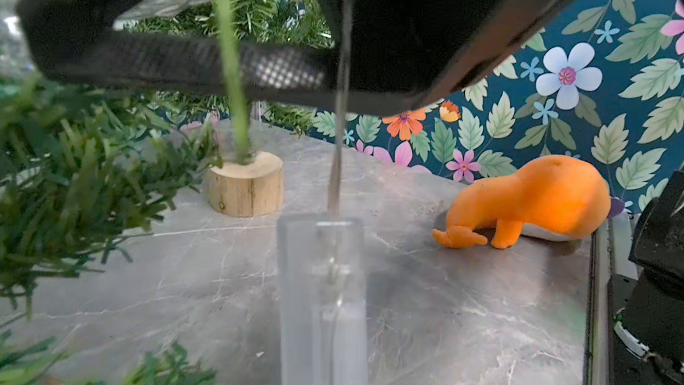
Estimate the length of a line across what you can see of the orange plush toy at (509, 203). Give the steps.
Physical span ~ 19.3 cm
Endpoints: (448, 211), (608, 191)
Apparent span = sqrt((608 - 448)**2 + (211 - 191)**2) = 161 px
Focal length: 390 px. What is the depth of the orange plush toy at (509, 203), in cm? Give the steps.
Depth = focal length * physical span / apparent span = 390 * 19.3 / 161 = 46.8 cm
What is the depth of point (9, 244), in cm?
11.9
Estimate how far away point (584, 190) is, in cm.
46.6
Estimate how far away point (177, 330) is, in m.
0.325
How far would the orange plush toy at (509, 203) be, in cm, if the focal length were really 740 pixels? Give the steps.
Depth = focal length * physical span / apparent span = 740 * 19.3 / 161 = 88.7 cm
